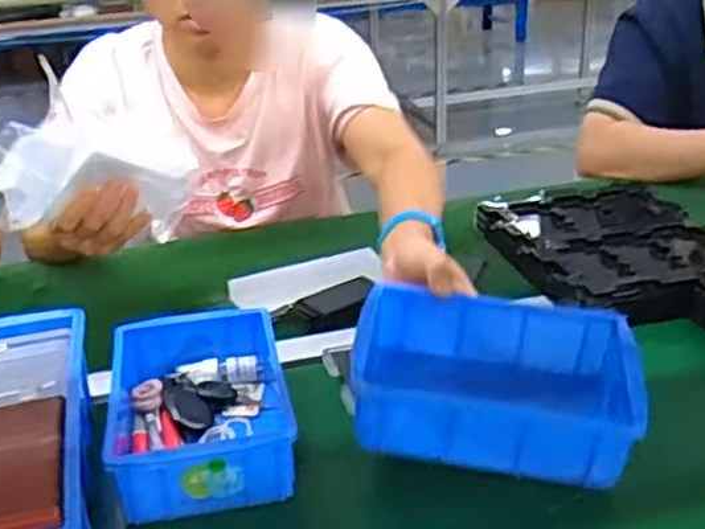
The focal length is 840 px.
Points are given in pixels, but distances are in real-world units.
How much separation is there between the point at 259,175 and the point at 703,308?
58.3 centimetres

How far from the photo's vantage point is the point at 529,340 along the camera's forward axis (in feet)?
2.263

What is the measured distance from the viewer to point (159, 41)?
113.2 centimetres

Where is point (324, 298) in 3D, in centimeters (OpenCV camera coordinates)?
(-2.9, 3.5, 87.0)

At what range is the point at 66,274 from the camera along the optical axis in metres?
1.005

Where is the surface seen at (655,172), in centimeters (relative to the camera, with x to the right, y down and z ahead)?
(44.5, -13.5, 124.9)

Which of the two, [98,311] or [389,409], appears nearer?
[389,409]

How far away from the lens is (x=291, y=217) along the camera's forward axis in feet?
3.785

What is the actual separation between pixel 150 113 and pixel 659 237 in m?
0.665

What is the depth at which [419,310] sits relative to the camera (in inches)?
27.31

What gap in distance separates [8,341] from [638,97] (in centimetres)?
103.9

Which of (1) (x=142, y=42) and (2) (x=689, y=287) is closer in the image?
(2) (x=689, y=287)

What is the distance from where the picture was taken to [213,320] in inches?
29.65

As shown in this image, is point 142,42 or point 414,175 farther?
point 142,42

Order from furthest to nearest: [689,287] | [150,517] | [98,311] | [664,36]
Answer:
[664,36] > [98,311] > [689,287] > [150,517]

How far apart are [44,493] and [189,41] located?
667 millimetres

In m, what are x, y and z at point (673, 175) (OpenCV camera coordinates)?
(0.470, -0.131, 1.243)

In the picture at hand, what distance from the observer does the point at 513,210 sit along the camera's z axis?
1056 millimetres

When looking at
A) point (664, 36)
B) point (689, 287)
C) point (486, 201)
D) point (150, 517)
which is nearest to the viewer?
point (150, 517)

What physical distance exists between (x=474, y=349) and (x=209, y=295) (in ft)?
1.133

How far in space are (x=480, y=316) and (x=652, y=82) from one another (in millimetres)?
798

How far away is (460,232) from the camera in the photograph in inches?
42.92

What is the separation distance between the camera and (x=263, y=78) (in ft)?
3.688
